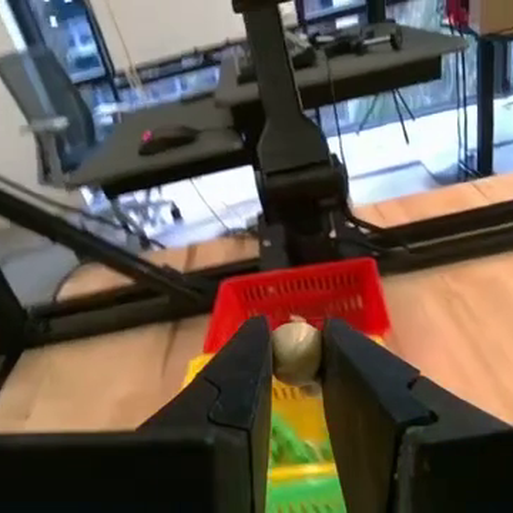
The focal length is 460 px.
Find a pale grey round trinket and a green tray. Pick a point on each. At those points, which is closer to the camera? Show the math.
Pale grey round trinket: pixel (295, 346), depth ~ 10.1 cm
Green tray: pixel (304, 493), depth ~ 26.2 cm
Comparison: 10.1 < 26.2
Closer to the camera: pale grey round trinket
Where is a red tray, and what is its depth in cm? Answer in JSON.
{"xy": [299, 301], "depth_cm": 46.6}
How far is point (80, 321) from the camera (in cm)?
54.3
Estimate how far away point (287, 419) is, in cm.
35.8
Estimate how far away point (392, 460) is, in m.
0.06
